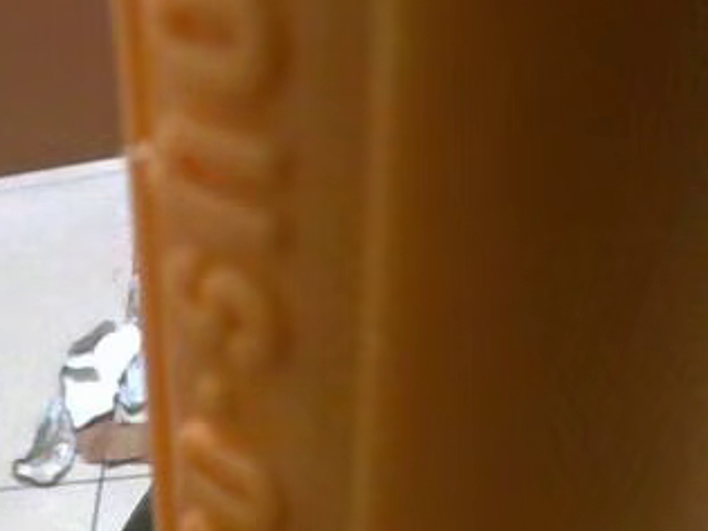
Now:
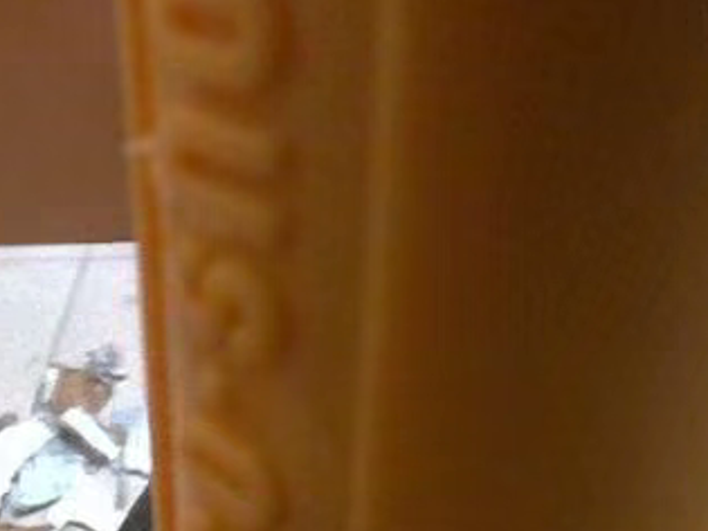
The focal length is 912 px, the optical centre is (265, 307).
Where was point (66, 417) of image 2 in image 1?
hidden
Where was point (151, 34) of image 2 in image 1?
on the gripper
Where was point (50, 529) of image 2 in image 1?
hidden
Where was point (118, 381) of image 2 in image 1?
hidden
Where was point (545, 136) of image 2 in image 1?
on the gripper
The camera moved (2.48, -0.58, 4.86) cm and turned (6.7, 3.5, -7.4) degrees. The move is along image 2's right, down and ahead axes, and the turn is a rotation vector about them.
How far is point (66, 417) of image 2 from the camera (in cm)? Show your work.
In image 1: hidden, so can't triangulate
Depth ≈ 108.0 cm
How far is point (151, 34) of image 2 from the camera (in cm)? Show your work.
In image 1: it moves with the camera, so can't triangulate
Depth ≈ 5.2 cm
